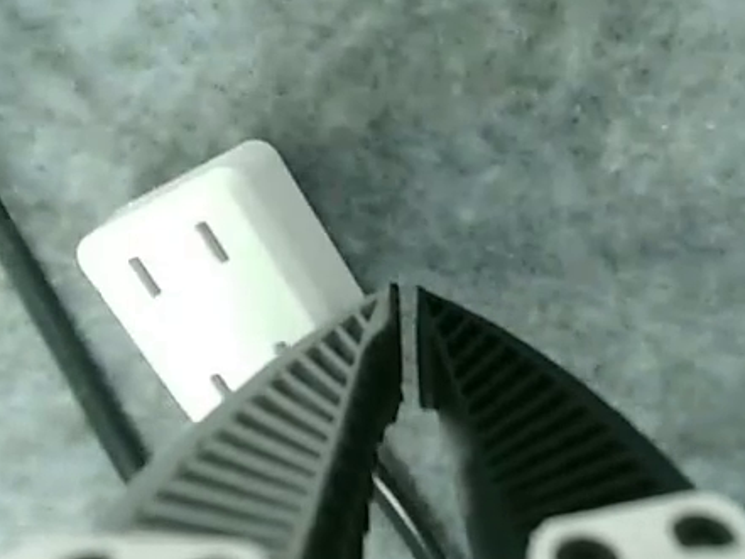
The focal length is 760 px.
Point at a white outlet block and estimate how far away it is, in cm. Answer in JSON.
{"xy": [210, 272], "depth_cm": 11.6}
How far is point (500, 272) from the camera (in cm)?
13.5
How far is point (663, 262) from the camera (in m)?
0.133
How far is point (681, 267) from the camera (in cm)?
13.3
